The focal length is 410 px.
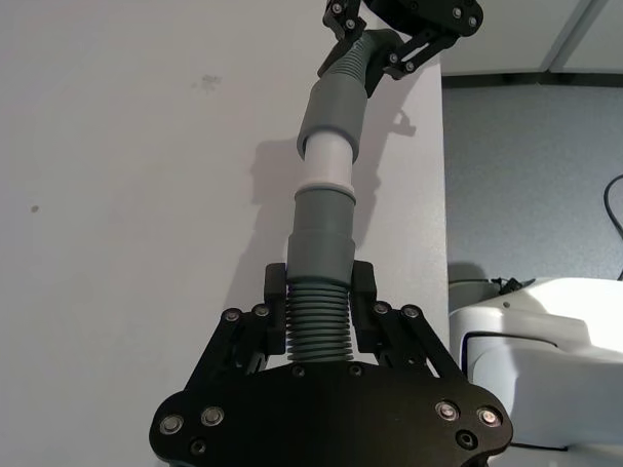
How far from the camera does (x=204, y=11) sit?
39.9cm

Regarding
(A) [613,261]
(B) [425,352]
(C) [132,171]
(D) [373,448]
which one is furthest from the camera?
(A) [613,261]

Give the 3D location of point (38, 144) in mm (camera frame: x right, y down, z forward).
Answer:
(-223, -73, 322)

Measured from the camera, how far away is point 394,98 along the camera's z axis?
332 mm

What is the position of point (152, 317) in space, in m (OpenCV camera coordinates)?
(-0.105, 0.056, 0.265)

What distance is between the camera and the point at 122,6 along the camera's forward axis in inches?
16.12

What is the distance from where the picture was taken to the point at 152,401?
24.0 cm

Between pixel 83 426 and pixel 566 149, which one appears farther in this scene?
pixel 566 149

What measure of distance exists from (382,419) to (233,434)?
0.036 meters

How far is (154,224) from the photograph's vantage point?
0.974 ft

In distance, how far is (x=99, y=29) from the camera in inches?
15.43

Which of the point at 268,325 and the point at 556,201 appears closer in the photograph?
the point at 268,325

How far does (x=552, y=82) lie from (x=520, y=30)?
0.364 metres

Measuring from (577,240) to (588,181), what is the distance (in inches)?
10.10

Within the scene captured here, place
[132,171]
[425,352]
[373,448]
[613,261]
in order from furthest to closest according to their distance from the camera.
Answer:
[613,261], [132,171], [425,352], [373,448]

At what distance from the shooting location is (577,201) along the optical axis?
1.395m

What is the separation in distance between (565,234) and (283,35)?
4.268 ft

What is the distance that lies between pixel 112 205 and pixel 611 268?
4.878 feet

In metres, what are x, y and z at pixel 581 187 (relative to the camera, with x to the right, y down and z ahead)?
(0.947, -0.162, 1.421)

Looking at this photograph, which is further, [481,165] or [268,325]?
[481,165]

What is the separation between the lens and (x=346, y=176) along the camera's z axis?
0.172m

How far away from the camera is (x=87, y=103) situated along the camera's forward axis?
0.347 meters

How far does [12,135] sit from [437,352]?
14.36 inches
